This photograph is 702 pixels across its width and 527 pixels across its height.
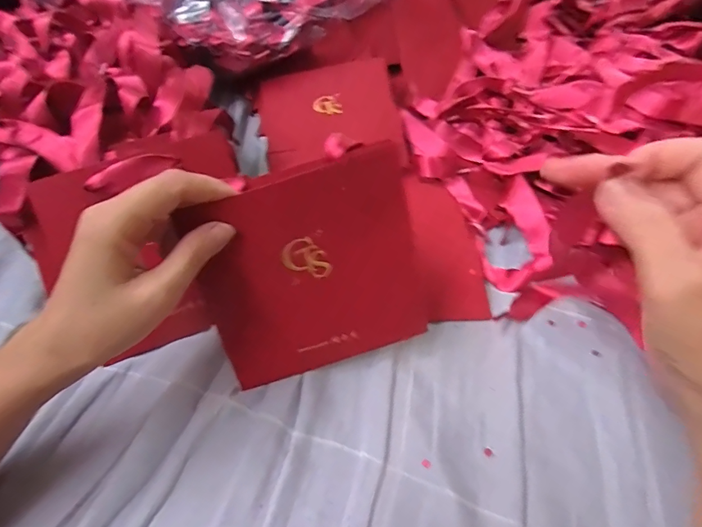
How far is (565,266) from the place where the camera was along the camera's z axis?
0.368 meters

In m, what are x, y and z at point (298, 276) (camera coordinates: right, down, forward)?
(-0.034, 0.008, 0.254)

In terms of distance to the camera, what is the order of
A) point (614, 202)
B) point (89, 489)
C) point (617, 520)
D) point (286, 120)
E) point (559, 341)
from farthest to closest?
point (286, 120) > point (559, 341) > point (617, 520) > point (89, 489) > point (614, 202)

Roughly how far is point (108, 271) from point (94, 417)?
0.473ft

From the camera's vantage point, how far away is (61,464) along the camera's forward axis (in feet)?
0.800

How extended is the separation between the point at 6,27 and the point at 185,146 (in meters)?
0.274

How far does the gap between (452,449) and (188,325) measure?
20.6cm

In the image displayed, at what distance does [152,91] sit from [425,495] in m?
0.360

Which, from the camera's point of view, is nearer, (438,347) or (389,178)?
(389,178)

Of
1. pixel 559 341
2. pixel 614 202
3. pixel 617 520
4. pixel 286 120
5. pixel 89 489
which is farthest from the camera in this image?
pixel 286 120

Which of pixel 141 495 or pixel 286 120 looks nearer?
pixel 141 495

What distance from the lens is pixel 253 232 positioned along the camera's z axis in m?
0.230

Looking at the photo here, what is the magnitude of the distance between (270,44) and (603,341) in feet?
1.340

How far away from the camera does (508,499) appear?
265 mm

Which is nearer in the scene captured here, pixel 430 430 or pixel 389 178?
pixel 389 178

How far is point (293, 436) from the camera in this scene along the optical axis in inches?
10.64

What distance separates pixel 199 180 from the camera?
207mm

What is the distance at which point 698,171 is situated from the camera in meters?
0.200

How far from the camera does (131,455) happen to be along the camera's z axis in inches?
9.81

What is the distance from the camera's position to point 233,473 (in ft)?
0.828

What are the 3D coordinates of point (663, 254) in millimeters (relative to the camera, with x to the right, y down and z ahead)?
(126, -4, 187)

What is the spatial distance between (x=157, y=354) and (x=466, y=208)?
29.7 cm

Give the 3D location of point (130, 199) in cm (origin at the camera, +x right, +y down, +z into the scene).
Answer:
(-10.8, -3.1, 18.9)
